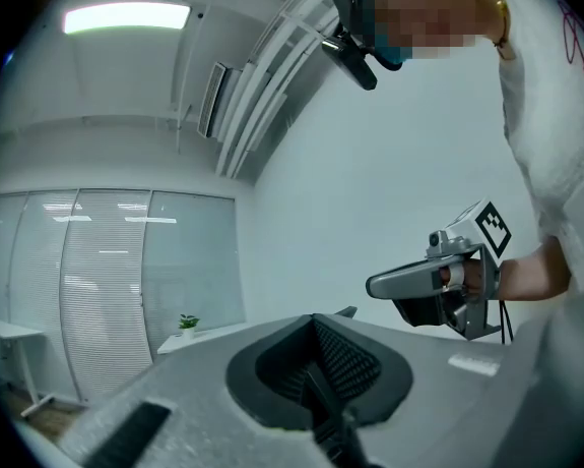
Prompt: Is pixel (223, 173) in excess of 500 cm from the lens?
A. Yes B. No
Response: B. No

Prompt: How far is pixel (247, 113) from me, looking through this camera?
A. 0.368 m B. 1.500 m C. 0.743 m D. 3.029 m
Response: B. 1.500 m

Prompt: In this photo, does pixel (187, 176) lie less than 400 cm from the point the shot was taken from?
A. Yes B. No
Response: A. Yes

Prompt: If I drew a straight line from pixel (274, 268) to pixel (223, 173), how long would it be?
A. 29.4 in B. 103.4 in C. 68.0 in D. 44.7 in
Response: C. 68.0 in

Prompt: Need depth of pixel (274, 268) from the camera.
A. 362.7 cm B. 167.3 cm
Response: B. 167.3 cm

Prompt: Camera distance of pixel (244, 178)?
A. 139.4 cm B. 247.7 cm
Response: B. 247.7 cm

